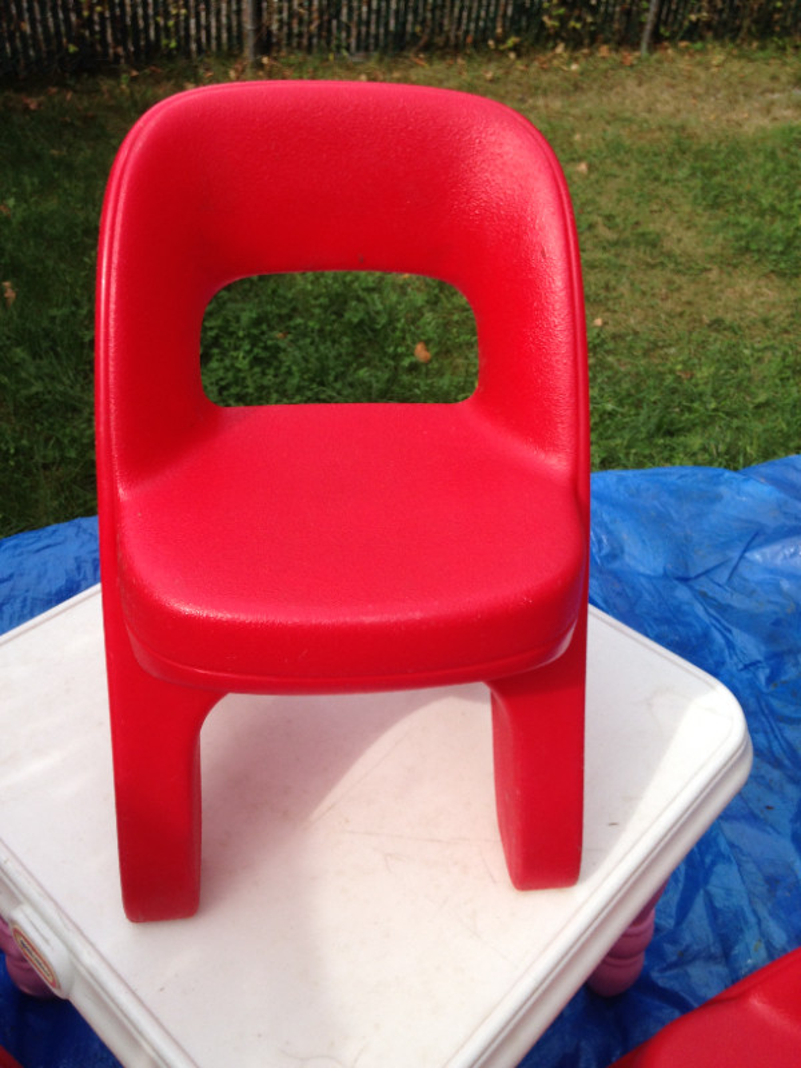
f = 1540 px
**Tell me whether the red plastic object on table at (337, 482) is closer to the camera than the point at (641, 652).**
Yes.

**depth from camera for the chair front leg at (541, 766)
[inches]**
41.8 inches.

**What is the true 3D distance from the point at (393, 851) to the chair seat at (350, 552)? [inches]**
10.5 inches.

